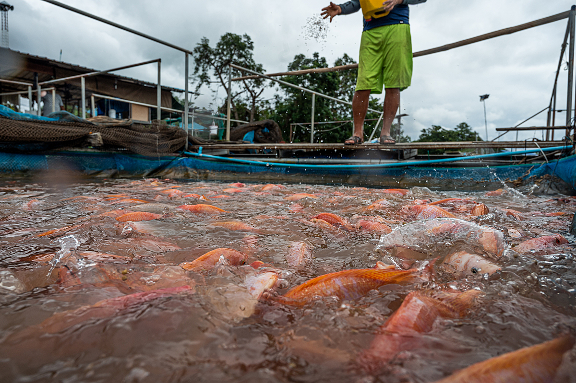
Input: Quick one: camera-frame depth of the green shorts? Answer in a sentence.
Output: From the lens, the green shorts are about 2.52 metres away.
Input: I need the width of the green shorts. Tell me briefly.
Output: The green shorts measure 0.49 metres across.
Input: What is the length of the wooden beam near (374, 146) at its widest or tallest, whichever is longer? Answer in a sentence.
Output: Measured end to end, the wooden beam near (374, 146) is approximately 2.93 metres.
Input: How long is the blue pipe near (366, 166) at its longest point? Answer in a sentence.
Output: At full length, the blue pipe near (366, 166) measures close to 2.90 metres.
